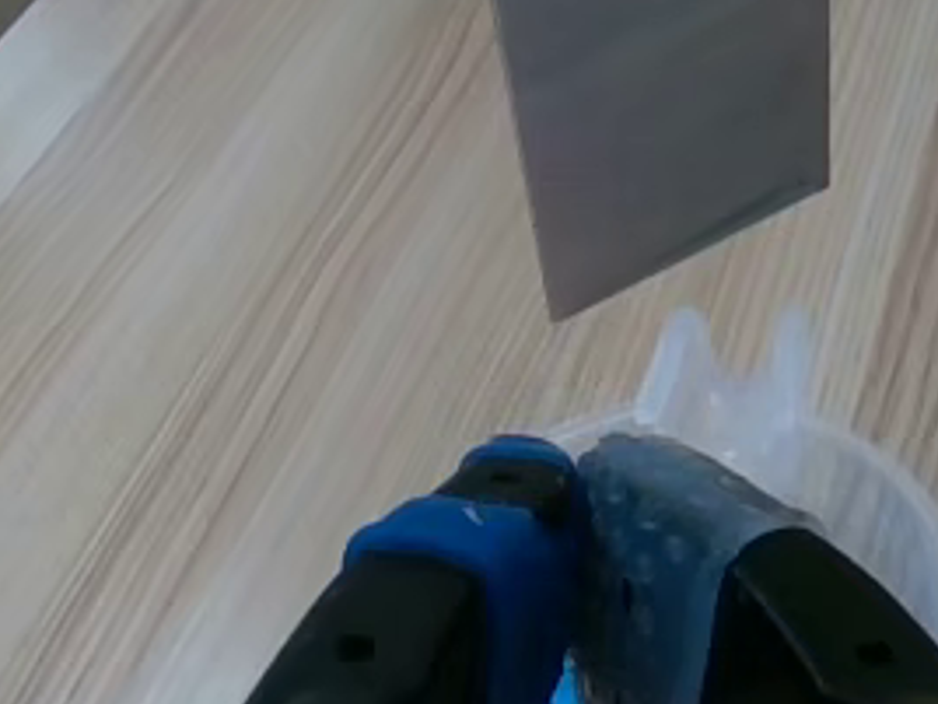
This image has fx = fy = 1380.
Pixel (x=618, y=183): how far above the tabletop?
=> 6.6 in
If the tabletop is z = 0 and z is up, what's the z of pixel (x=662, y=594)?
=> 7.7 in
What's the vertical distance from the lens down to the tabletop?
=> 10.8 in
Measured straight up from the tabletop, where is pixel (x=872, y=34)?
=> 0.0 in
